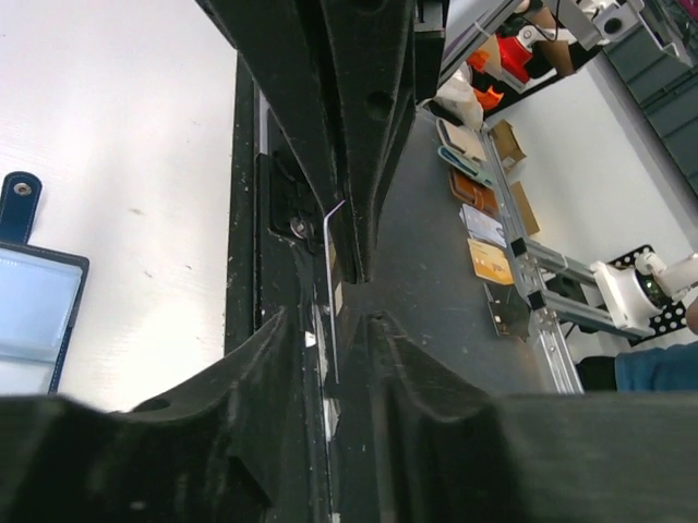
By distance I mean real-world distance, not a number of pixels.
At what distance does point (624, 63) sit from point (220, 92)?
263.3 cm

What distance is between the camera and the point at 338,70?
4.54 inches

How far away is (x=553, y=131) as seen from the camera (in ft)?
8.944

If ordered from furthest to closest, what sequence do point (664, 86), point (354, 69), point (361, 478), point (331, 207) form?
1. point (664, 86)
2. point (361, 478)
3. point (331, 207)
4. point (354, 69)

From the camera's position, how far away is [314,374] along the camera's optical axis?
1.362 ft

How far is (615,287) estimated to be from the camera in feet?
3.005

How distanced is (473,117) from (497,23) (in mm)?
253

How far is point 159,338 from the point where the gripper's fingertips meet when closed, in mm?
244

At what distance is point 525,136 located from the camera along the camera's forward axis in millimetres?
2909

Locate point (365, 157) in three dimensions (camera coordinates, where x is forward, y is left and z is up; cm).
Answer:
(13.9, -0.5, 3.6)

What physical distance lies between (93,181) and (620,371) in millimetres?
1000

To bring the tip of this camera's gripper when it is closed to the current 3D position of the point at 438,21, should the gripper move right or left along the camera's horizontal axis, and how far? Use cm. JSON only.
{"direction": "right", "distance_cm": 3.5}

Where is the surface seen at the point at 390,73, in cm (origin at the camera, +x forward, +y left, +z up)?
(11.6, -1.1, 5.3)

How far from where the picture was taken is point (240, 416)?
0.240 ft

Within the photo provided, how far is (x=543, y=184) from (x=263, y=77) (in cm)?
291.0

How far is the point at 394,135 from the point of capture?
16.6cm

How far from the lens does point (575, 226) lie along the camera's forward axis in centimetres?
245.9

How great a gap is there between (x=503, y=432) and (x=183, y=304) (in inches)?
14.54

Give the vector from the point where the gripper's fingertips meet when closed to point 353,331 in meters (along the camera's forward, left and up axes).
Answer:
(0.319, -0.009, -0.052)

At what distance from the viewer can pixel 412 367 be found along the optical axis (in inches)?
3.60

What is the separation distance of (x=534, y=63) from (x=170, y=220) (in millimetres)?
1406

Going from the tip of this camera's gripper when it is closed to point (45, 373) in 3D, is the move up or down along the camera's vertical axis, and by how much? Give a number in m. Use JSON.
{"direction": "down", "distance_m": 0.051}

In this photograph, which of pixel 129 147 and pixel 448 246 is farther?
pixel 448 246

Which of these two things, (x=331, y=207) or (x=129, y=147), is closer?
(x=331, y=207)

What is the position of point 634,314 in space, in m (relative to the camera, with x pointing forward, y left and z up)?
(0.900, -0.601, -0.101)

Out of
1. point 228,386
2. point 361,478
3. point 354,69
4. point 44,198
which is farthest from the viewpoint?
point 361,478

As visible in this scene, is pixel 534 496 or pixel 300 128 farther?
pixel 300 128
